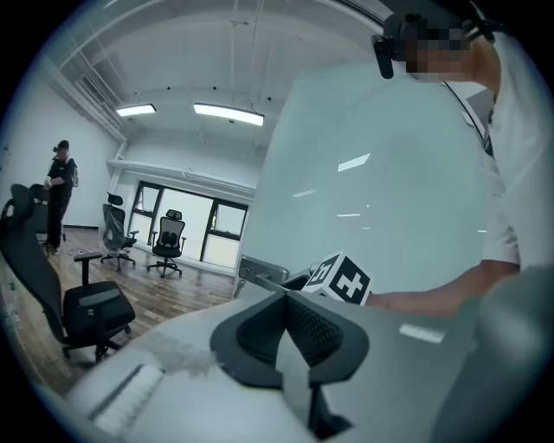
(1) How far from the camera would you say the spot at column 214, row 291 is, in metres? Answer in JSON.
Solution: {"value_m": 1.843}
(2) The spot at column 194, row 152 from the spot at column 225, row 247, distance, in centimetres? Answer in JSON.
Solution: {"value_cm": 233.8}
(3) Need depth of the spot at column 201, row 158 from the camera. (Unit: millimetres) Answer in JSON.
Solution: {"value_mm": 2527}
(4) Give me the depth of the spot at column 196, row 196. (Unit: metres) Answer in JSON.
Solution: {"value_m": 2.787}
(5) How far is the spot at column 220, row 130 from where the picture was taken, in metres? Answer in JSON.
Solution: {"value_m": 2.361}
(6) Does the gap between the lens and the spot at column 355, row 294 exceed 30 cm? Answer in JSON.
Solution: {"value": false}
